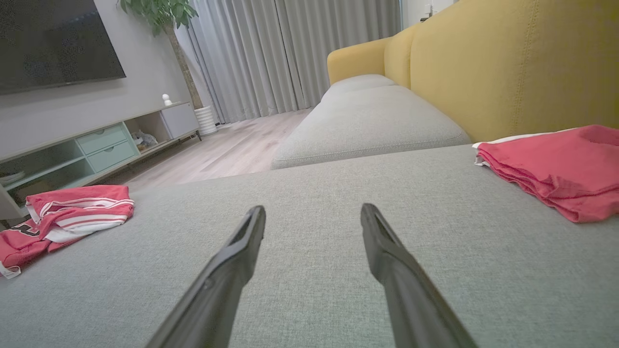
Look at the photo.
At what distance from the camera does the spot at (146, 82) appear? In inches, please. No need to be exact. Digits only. 107
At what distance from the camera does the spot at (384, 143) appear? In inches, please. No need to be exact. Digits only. 24
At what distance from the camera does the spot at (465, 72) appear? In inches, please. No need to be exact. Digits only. 27
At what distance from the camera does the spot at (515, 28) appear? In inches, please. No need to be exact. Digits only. 18
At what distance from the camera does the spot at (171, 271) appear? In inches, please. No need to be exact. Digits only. 10
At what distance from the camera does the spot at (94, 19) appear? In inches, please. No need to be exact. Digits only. 82
